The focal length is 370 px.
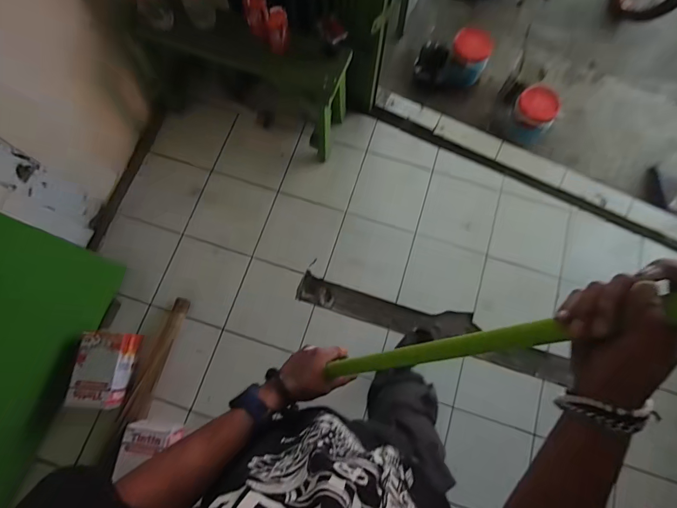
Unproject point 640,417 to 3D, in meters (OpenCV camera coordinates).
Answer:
(0.233, 0.126, 0.286)

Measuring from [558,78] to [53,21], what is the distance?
218.8 centimetres

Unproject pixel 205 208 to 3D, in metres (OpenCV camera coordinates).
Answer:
(-0.549, -0.188, 1.534)

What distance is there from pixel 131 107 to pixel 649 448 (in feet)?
8.005

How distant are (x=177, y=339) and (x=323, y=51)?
1119 mm

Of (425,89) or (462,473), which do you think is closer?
(462,473)

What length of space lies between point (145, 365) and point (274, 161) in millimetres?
922

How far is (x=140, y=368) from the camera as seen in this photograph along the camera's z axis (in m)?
1.323

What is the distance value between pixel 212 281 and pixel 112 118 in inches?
31.06

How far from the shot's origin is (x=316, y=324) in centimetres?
141.4

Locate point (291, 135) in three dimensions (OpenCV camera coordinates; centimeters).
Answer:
(-20.1, -50.5, 158.6)

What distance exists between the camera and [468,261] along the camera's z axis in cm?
144.1

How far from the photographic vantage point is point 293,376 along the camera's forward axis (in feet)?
1.754

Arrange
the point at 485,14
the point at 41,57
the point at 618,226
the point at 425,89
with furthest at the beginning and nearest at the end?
the point at 485,14
the point at 425,89
the point at 618,226
the point at 41,57

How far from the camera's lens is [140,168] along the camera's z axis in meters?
1.561

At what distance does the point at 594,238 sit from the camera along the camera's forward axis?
1565 mm

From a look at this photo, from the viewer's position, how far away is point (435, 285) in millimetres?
1437

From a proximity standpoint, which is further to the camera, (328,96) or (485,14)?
(485,14)

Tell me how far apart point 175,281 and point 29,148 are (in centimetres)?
61.7

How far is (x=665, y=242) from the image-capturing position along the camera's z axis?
1.543m

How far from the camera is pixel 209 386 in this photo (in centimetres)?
133.3

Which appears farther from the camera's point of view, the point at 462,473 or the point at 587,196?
the point at 587,196

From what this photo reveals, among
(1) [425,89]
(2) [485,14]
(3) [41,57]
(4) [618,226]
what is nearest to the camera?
(3) [41,57]
